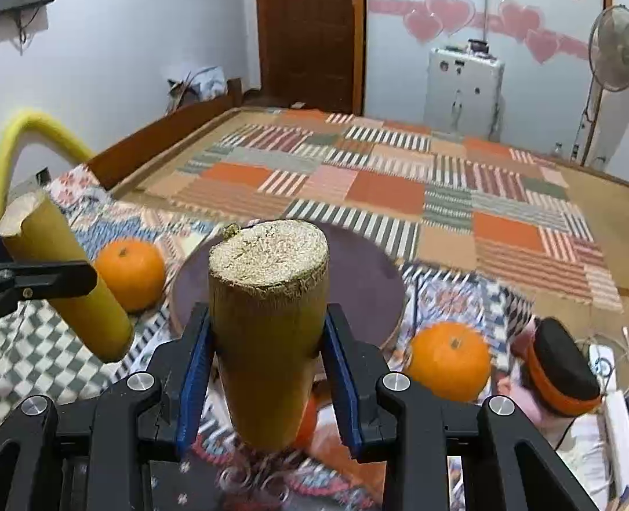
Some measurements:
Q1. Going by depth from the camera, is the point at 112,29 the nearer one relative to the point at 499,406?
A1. Nope

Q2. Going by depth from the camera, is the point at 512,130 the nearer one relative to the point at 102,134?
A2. Nope

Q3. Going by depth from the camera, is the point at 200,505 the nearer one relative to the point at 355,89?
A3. Yep

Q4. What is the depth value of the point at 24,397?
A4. Roughly 0.20m

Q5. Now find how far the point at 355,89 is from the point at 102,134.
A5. Roughly 1.43m

